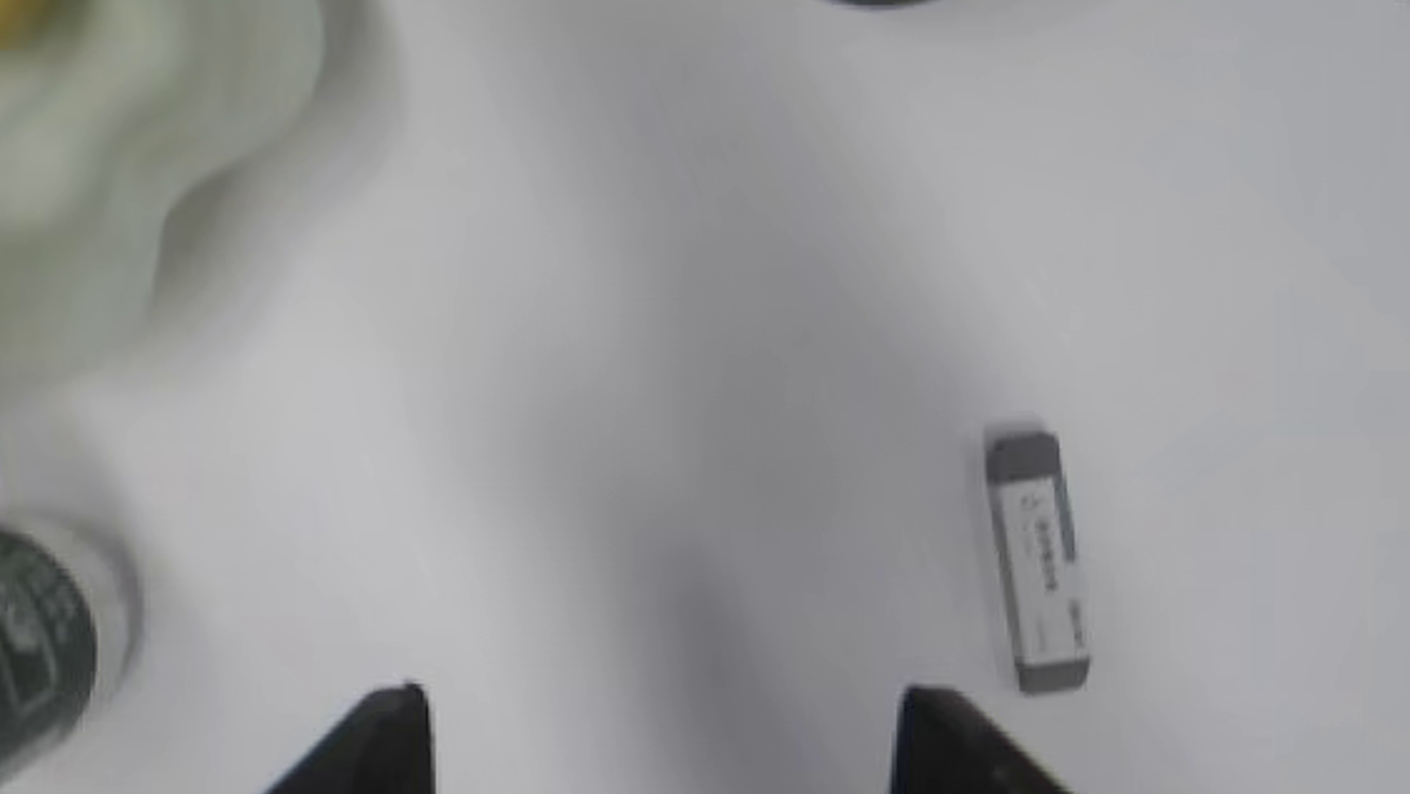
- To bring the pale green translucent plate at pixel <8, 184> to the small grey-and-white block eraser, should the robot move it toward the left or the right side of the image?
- right
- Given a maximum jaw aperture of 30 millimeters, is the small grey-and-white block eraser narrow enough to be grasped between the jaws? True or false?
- true
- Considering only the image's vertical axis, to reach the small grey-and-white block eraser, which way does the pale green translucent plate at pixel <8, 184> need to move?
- down
